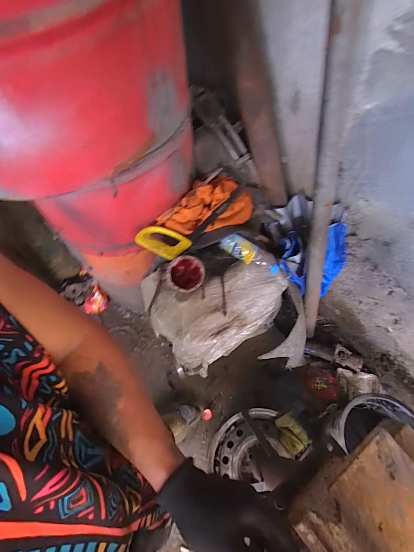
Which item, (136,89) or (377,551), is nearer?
(377,551)

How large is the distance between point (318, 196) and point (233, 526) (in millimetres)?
768

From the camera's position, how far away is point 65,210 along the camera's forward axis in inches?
29.42

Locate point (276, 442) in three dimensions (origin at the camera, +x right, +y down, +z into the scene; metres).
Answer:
(0.250, 0.597, 0.993)

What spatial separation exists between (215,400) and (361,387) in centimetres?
65.3

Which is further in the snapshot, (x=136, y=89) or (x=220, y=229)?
(x=220, y=229)

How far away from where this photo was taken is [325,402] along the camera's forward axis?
1.170 m

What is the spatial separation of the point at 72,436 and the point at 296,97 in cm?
98.1

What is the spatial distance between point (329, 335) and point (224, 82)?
1.131 m

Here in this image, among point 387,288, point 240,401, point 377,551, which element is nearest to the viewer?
point 377,551

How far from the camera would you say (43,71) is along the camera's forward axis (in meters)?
0.407

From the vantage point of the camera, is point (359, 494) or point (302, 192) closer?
point (359, 494)

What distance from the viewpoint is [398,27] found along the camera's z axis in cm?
55.0

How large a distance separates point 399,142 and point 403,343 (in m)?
0.707

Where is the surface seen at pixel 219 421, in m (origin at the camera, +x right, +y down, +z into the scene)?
(0.052, 0.620, 1.177)

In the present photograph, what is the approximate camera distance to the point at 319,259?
95.6cm

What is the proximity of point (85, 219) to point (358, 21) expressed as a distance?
30.67 inches

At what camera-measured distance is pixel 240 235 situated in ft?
2.796

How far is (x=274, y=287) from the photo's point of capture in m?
0.898

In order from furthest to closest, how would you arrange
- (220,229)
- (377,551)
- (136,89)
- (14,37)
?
1. (220,229)
2. (136,89)
3. (14,37)
4. (377,551)

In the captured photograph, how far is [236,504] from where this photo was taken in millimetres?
287

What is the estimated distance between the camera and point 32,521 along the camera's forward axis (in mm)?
210

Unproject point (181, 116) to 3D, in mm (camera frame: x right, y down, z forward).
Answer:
(-62, -384, 669)
